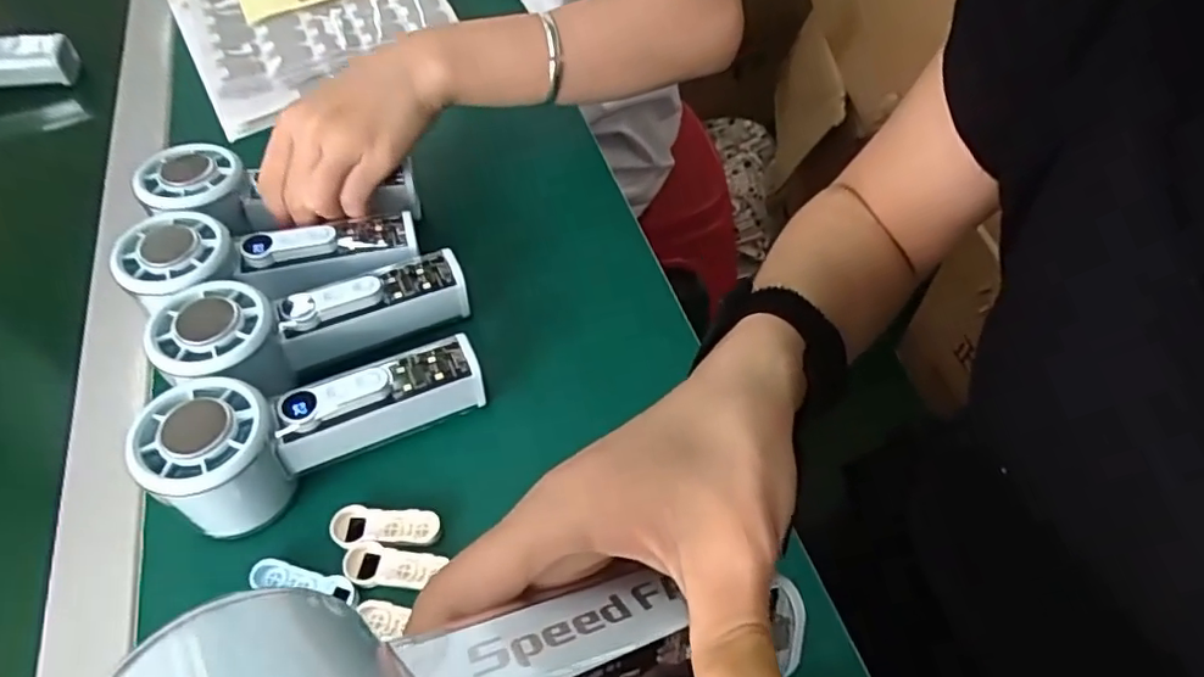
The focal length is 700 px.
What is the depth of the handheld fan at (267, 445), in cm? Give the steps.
Opposite edges: (126, 468), (485, 404)
True size: about 17.1 cm
Size in pixels = sqrt((485 - 126)^2 + (468 - 404)^2) = 365 px
Distance = focal length * true size / size in pixels = 700 * 17.1 / 365 = 32.8 cm
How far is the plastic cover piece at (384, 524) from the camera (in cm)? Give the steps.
Opposite edges: (328, 528), (441, 524)
True size: about 5.3 cm
Size in pixels = sqrt((441 - 328)^2 + (528 - 524)^2) = 113 px
Distance = focal length * true size / size in pixels = 700 * 5.3 / 113 = 32.8 cm
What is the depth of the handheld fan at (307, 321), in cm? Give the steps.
Opposite edges: (144, 350), (469, 305)
True size: about 17.3 cm
Size in pixels = sqrt((469 - 144)^2 + (350 - 305)^2) = 328 px
Distance = focal length * true size / size in pixels = 700 * 17.3 / 328 = 36.9 cm
